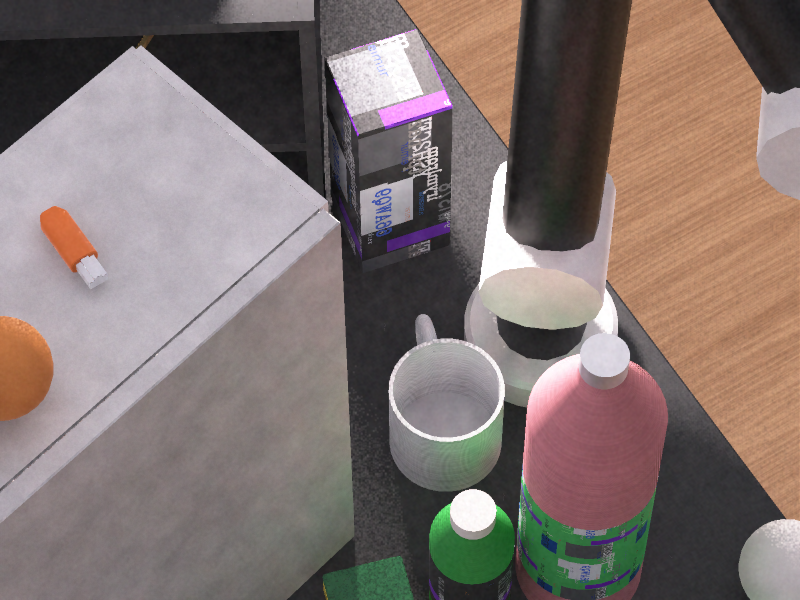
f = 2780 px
Need the closer of the mug near (445, 412) and the plug near (72, 245) to the camera.
(1) the mug
(2) the plug
=> (2) the plug
How far is the bottle near (471, 550) from me, looking through this camera?
(1) 103 cm
(2) 182 cm
=> (2) 182 cm
what depth is point (752, 534) at
(1) 566 cm
(2) 328 cm
(3) 190 cm
(4) 110 cm
=> (3) 190 cm
Under 100 cm from the camera, point (89, 29)?
(1) No
(2) Yes
=> (1) No
depth of point (350, 330)
(1) 117 cm
(2) 203 cm
(3) 67 cm
(4) 38 cm
=> (2) 203 cm
Depth estimate for point (358, 348), please.
(1) 93 cm
(2) 43 cm
(3) 203 cm
(4) 441 cm
=> (3) 203 cm
